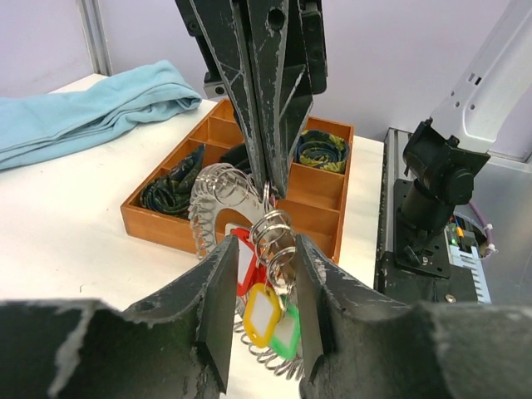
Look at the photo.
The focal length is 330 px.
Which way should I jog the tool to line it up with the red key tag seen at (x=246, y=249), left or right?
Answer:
left
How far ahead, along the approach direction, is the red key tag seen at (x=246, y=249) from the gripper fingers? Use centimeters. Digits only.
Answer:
0.7
